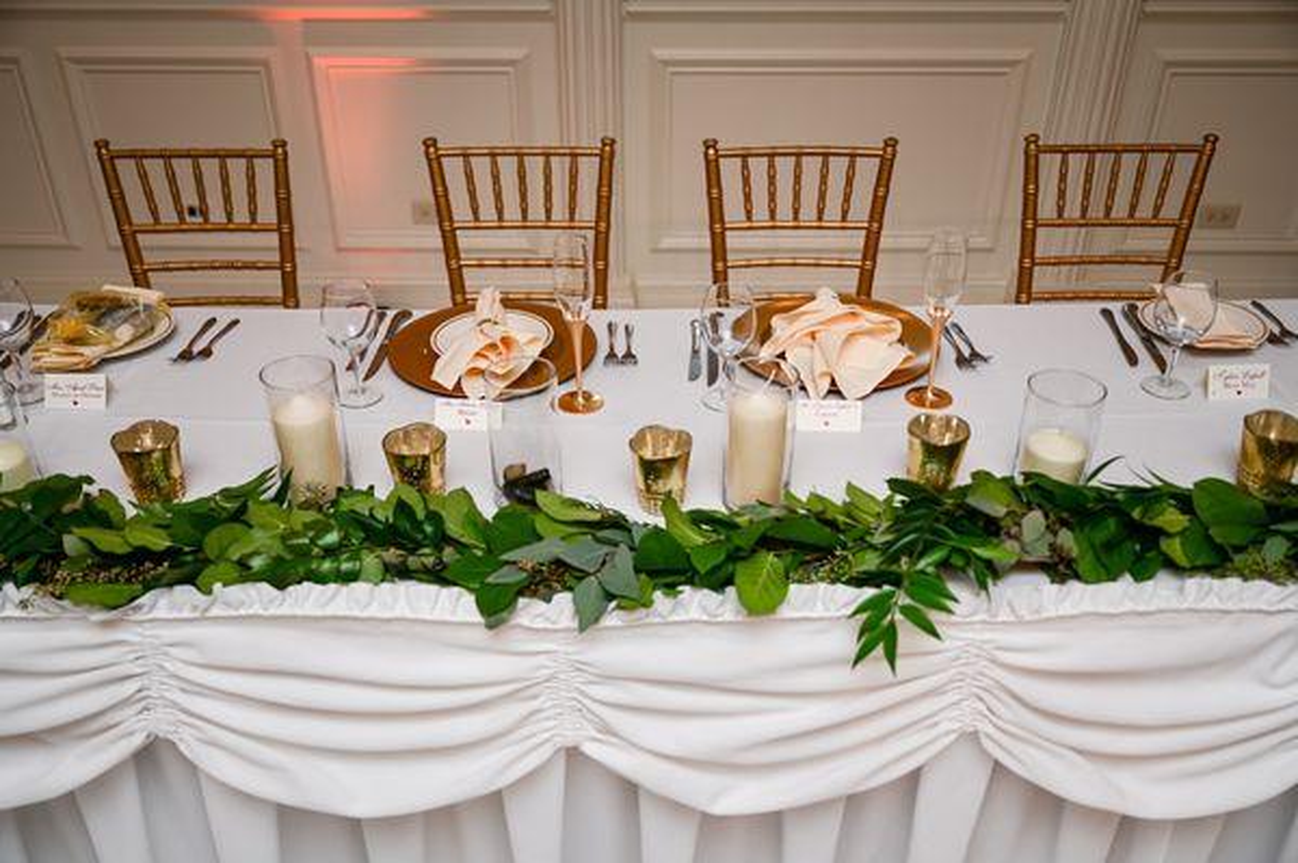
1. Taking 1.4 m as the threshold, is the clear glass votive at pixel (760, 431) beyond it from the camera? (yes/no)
Yes.
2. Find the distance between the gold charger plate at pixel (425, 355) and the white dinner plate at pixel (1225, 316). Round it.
roughly 1.3 m
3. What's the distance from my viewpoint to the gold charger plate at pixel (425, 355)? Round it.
About 2.2 m from the camera.
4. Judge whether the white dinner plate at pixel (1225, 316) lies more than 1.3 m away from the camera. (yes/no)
Yes.
